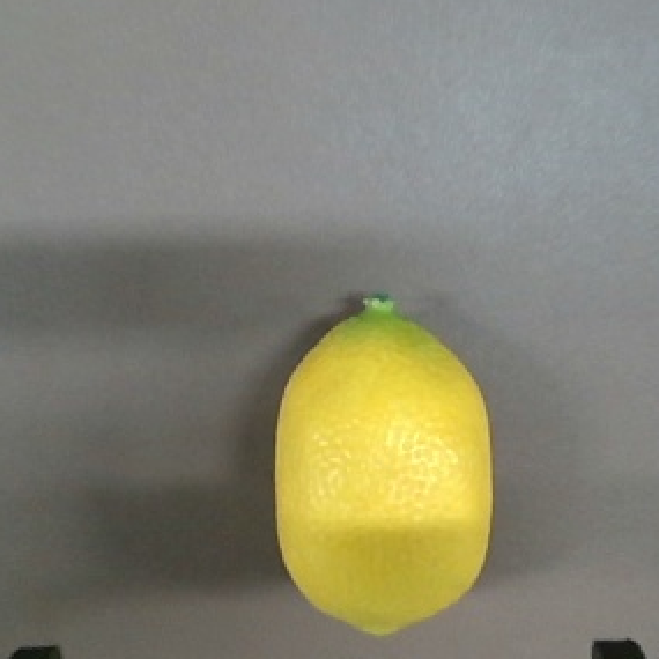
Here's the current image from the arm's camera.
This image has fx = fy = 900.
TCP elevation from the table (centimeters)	12
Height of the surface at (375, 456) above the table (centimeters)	6
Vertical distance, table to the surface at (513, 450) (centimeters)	0
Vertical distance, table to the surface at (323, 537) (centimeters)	6
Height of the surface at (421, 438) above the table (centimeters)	5
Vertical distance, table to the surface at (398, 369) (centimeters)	4
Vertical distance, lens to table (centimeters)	27
